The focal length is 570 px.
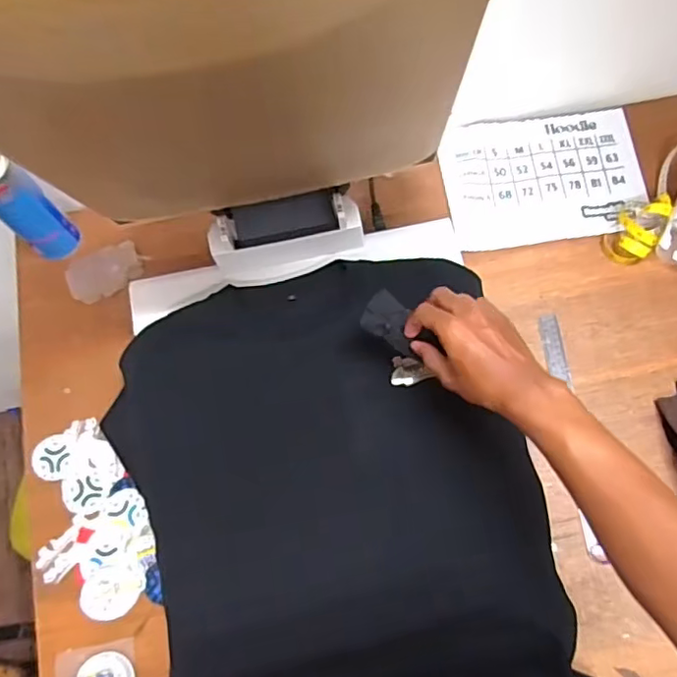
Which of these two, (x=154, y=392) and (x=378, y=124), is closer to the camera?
(x=378, y=124)

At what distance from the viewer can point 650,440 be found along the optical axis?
70.1cm

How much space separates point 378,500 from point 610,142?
2.116 ft

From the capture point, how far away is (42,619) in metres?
0.705

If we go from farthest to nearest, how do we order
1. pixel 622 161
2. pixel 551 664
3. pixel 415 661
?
pixel 622 161, pixel 415 661, pixel 551 664

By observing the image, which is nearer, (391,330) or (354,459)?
(391,330)

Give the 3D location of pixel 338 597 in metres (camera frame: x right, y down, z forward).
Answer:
(-0.001, 0.334, 0.696)

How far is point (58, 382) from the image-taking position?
0.834 metres

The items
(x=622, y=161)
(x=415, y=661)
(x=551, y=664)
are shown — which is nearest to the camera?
(x=551, y=664)

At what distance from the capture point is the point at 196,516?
686 mm

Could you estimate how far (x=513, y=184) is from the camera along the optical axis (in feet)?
2.835

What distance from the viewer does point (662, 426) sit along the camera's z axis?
2.288ft

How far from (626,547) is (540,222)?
1.823 ft

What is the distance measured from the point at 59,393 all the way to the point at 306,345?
0.355m

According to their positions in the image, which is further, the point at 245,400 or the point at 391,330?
the point at 245,400

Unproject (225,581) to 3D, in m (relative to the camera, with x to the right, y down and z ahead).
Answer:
(-0.135, 0.294, 0.672)

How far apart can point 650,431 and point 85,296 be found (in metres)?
0.812

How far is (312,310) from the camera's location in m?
0.742

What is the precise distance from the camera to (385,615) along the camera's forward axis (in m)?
0.688

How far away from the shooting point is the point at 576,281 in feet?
2.598

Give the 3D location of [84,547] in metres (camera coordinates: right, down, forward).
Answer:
(-0.318, 0.267, 0.733)

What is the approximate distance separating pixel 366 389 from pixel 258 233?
0.248m

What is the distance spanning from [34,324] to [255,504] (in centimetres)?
40.7
